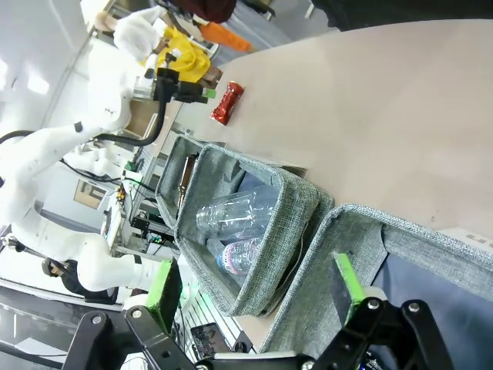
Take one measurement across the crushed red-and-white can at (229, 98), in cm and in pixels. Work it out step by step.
Real size ≈ 12.3 cm
Opposite edges: (218, 121), (237, 83)
Size in pixels = √((237 - 218)² + (121 - 83)²) = 42 px
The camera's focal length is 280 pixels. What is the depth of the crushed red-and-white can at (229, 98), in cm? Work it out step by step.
Depth = focal length · real size / size in pixels = 280 · 12.3 / 42 = 82.0 cm
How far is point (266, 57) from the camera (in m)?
0.747
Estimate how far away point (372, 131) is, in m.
0.370
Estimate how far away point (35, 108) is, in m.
3.604
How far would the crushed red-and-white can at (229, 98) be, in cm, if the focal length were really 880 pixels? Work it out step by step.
Depth = focal length · real size / size in pixels = 880 · 12.3 / 42 = 257.7 cm
